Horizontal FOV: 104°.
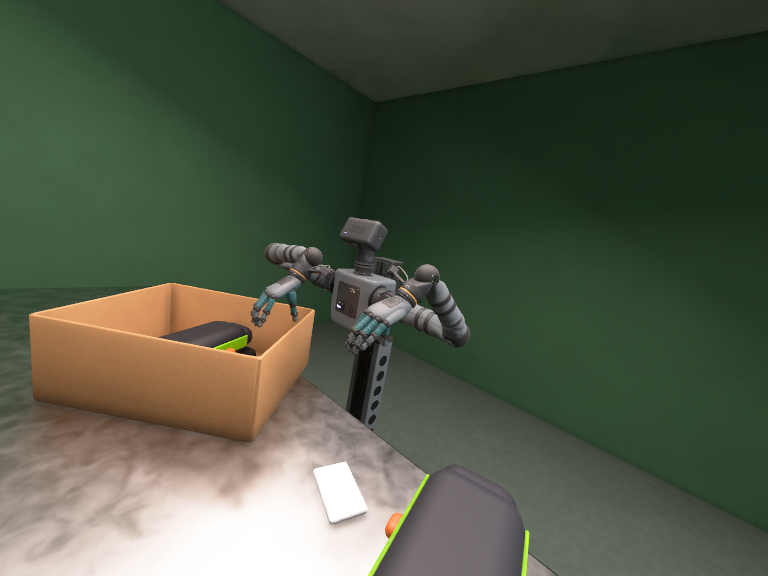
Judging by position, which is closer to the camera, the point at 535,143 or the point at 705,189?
the point at 705,189

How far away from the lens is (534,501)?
66.34 inches

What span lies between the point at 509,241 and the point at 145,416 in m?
2.676

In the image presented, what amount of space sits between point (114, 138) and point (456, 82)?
2.826m

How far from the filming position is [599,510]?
1704 millimetres

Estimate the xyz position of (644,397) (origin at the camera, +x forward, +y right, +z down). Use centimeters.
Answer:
(210.2, 182.4, 76.7)

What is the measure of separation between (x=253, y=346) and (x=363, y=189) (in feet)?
10.091

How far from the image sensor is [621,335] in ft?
7.135

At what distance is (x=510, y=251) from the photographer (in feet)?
8.742

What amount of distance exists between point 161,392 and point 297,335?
0.353 m

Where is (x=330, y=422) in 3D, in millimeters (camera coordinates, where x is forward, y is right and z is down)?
(841, -150, 377)

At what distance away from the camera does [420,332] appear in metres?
3.319

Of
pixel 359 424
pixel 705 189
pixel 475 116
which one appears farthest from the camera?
pixel 475 116

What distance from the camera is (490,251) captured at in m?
2.782

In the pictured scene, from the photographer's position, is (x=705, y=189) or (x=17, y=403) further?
(x=705, y=189)

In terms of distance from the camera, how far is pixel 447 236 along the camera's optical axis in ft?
10.060

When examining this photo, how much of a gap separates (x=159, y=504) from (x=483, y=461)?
188.0 cm

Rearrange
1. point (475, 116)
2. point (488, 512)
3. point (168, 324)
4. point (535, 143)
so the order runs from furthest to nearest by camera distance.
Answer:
point (475, 116), point (535, 143), point (168, 324), point (488, 512)

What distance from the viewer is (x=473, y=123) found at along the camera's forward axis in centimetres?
285.1

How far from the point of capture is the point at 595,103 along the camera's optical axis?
7.327ft

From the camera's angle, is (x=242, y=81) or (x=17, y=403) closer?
(x=17, y=403)

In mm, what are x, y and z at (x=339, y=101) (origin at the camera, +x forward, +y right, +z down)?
(3279, -486, -2037)

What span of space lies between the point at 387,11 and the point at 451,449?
119.17 inches
